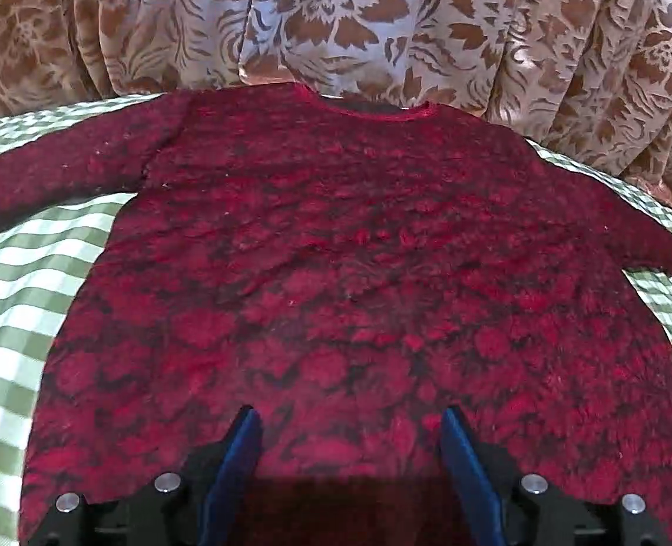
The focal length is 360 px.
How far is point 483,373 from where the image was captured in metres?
0.145

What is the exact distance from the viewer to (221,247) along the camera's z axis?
0.593 ft

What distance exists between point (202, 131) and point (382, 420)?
0.849ft

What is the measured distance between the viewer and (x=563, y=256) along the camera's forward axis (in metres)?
0.240

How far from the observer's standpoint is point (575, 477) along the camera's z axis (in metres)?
0.116

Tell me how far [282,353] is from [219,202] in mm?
112

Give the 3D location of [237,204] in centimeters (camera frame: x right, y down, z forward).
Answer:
(-5.8, -4.2, 20.9)

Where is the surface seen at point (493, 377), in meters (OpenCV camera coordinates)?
(0.070, 0.045, 0.145)

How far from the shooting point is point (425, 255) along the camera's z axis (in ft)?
0.656

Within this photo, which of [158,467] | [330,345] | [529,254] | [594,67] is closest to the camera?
[158,467]

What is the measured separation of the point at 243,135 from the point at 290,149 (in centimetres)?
4.3

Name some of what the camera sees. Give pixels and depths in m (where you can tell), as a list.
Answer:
- red sweater (360, 283): 0.174 m
- brown floral curtain (348, 6)

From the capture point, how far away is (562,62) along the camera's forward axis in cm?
34.8

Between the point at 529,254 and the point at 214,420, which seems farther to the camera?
the point at 529,254

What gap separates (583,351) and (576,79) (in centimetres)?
44.4

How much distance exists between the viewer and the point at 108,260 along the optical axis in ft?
0.522

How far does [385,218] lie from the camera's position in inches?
8.72

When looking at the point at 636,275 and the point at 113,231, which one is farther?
the point at 636,275
